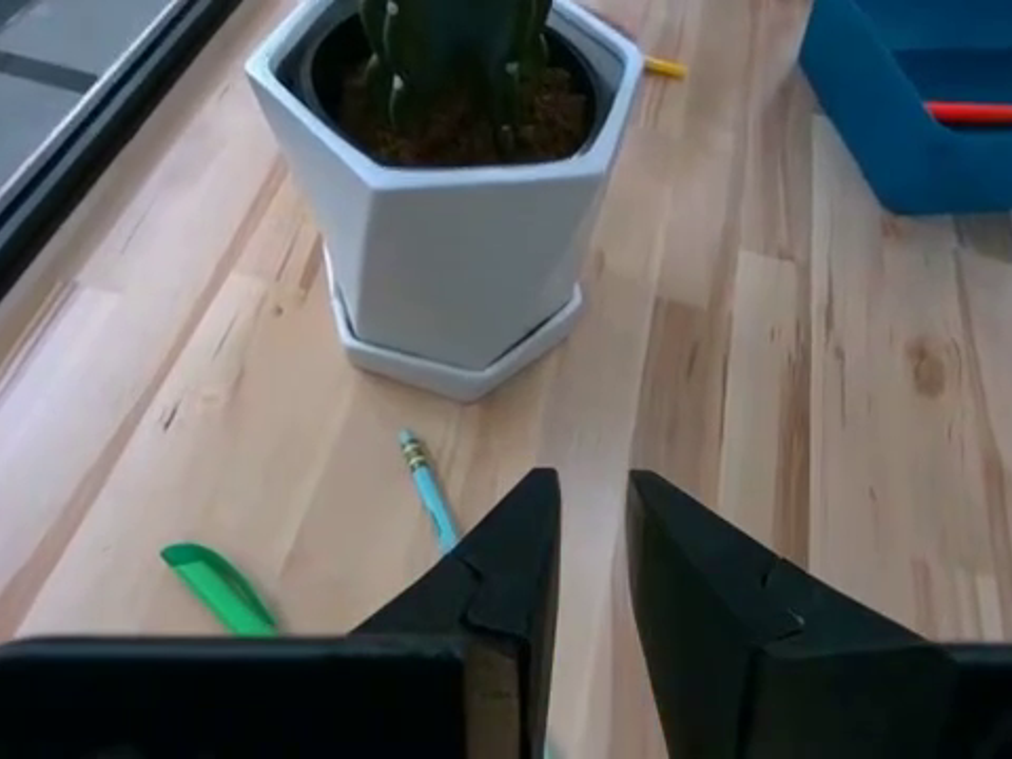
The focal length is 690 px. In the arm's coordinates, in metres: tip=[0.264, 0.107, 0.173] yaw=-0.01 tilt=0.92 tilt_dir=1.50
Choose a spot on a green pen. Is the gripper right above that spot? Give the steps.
Green pen: at (222, 591)
Where the gripper would land: (529, 690)
Gap right in the picture ≈ -0.122 m
Gap up in the picture ≈ 0.032 m
Picture right, in the arm's axes = (cos(yaw), sin(yaw)) = (cos(-0.01), sin(-0.01)) = (1.000, -0.010)
Picture up, in the arm's axes = (-sin(yaw), cos(yaw)) = (0.010, 1.000)
Move = gap right · picture right + gap up · picture up = -0.122 · (1.000, -0.010) + 0.032 · (0.010, 1.000) = (-0.122, 0.033) m
Target = tip + move = (0.264, 0.107) + (-0.122, 0.033) = (0.142, 0.140) m
Length of the move = √((-0.122)² + 0.033²) = 0.126 m
Lined up (within 0.02 m)? 0.126 ≥ 0.02, so no
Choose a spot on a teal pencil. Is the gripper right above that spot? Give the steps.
Teal pencil: at (420, 475)
Where the gripper would land: (529, 690)
Gap right in the picture ≈ -0.050 m
Gap up in the picture ≈ 0.088 m
Picture right, in the arm's axes = (cos(yaw), sin(yaw)) = (cos(-0.01), sin(-0.01)) = (1.000, -0.010)
Picture up, in the arm's axes = (-sin(yaw), cos(yaw)) = (0.010, 1.000)
Move = gap right · picture right + gap up · picture up = -0.050 · (1.000, -0.010) + 0.088 · (0.010, 1.000) = (-0.049, 0.088) m
Target = tip + move = (0.264, 0.107) + (-0.049, 0.088) = (0.215, 0.195) m
Length of the move = √((-0.049)² + 0.088²) = 0.101 m
Lined up (within 0.02 m)? 0.101 ≥ 0.02, so no
